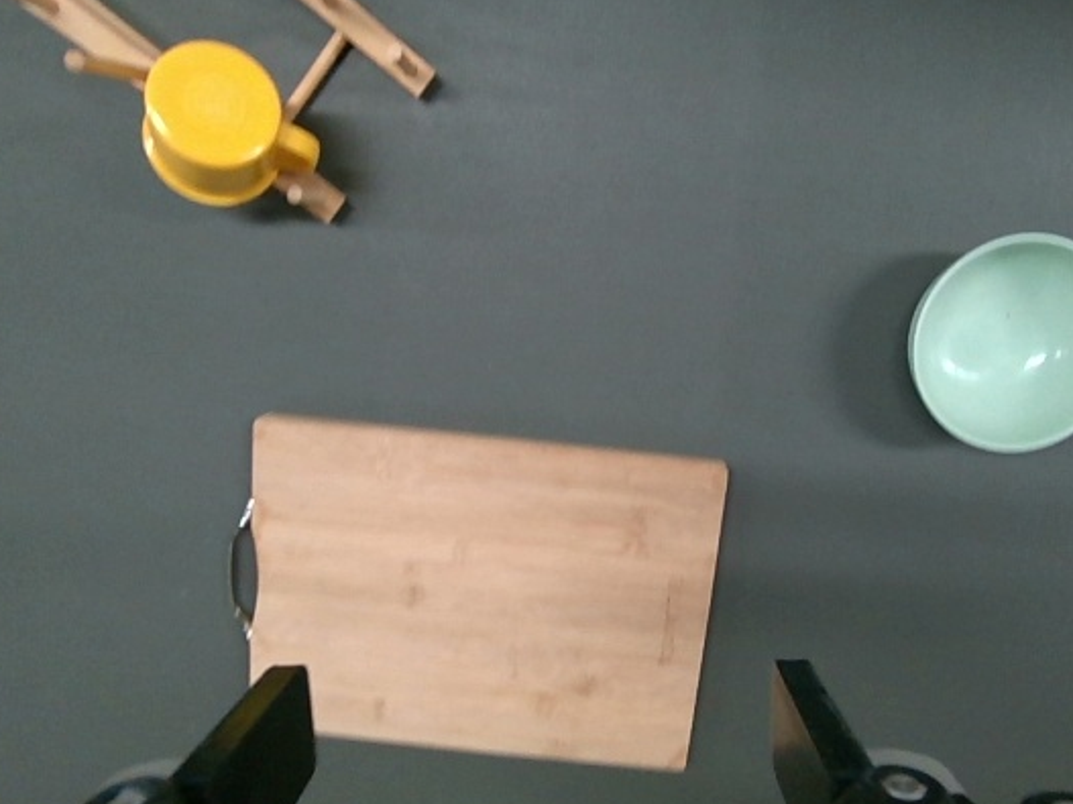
how wide would u say the cutting board is
Give it in centimetres. Roughly 32.6 cm.
How far does the cutting board at pixel x=491, y=595 sit from the green bowl at pixel x=1021, y=334 (centimetres)? Best guess: 40.9 cm.
